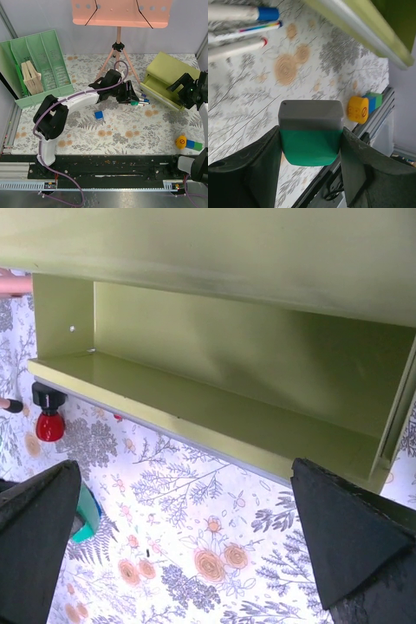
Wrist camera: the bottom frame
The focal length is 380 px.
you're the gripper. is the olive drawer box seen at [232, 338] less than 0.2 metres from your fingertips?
Yep.
